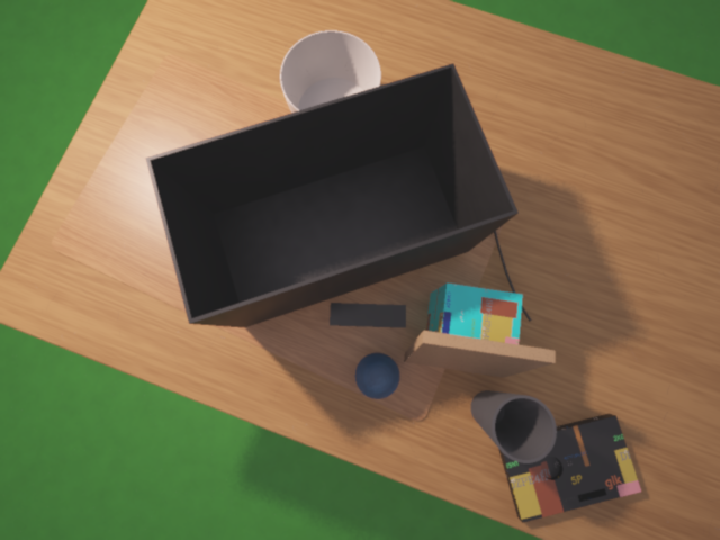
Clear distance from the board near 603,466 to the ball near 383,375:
151 millimetres
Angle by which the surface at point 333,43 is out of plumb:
3°
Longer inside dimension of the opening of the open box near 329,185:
321 millimetres
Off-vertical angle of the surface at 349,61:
7°
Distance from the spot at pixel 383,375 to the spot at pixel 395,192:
256 millimetres
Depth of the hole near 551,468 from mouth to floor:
8 millimetres
